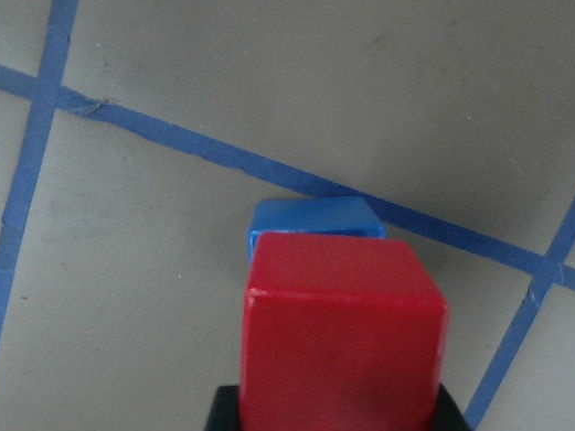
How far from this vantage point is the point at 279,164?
0.732 feet

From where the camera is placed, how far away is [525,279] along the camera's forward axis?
237 mm

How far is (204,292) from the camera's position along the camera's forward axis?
237mm

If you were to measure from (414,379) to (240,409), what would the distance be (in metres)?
0.045

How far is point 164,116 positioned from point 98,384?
134 millimetres

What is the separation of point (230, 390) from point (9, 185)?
0.144 metres

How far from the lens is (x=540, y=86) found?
216mm

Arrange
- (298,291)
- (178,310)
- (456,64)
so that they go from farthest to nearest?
(178,310) → (456,64) → (298,291)

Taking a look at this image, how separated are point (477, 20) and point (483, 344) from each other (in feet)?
0.481

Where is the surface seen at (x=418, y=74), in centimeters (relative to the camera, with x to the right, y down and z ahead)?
(5.5, -5.9, 21.5)

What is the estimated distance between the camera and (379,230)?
0.182 m

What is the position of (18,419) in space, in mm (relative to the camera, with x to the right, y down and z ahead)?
(-134, 102, 253)

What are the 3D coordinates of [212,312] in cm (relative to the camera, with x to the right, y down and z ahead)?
(-3.5, 4.6, 24.0)

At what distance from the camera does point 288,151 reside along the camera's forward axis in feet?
0.729

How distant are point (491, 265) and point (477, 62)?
90 mm

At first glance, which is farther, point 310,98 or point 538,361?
point 538,361

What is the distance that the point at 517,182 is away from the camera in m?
0.226

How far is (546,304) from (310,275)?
160 millimetres

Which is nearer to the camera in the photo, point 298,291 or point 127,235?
point 298,291

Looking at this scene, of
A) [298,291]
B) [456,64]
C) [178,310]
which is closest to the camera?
[298,291]

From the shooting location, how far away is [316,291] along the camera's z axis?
123mm

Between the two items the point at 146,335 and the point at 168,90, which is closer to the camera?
the point at 168,90

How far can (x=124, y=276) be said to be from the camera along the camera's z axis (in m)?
0.235
